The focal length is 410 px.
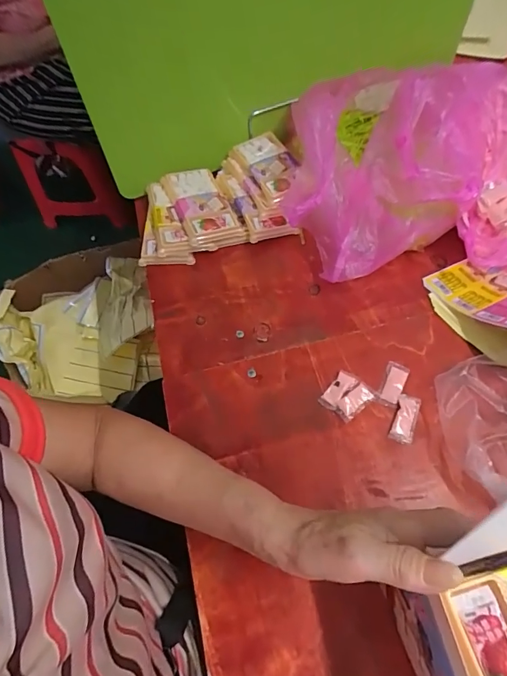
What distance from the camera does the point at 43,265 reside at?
1.115 meters

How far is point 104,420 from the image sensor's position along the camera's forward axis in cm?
37.1

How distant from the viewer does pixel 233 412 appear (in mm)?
473

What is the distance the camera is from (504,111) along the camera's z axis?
0.634 meters

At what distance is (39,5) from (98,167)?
0.414 metres

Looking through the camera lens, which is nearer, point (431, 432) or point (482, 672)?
point (482, 672)

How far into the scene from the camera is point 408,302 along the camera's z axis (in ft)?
1.776

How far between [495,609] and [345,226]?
1.377 ft

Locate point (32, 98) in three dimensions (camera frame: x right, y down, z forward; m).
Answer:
(-0.632, -0.684, 1.169)

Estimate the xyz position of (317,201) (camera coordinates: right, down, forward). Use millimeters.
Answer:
(77, -164, 491)

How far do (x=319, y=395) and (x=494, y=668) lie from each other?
27.5cm

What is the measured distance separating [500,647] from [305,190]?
48.3cm

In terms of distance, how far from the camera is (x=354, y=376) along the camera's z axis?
48.3 centimetres

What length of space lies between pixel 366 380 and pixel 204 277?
26.2 centimetres

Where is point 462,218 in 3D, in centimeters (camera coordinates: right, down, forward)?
(27.1, -15.4, 53.0)

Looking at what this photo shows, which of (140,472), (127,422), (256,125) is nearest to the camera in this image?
(140,472)

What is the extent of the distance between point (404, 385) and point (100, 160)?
1.229 meters

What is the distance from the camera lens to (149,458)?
33.8 centimetres

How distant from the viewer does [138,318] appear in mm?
973

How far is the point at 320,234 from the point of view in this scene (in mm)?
544

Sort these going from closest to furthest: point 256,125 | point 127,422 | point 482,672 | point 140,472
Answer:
point 482,672 < point 140,472 < point 127,422 < point 256,125

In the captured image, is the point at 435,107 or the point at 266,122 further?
the point at 266,122

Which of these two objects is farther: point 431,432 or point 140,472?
point 431,432
